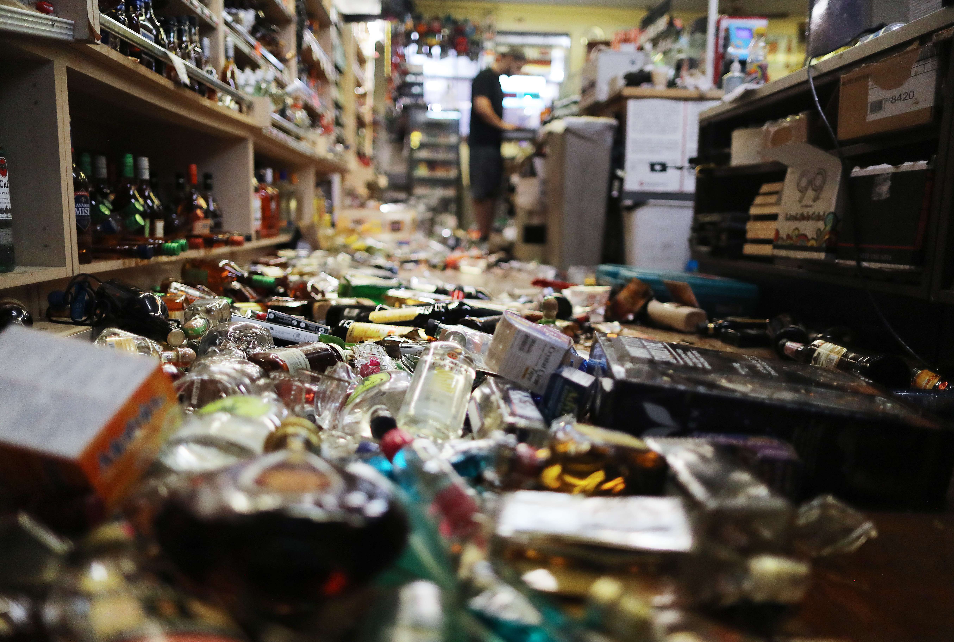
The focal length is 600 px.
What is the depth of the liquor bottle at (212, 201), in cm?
309.6
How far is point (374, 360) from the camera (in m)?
1.476
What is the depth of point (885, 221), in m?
1.838
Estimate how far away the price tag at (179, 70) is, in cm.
208.2
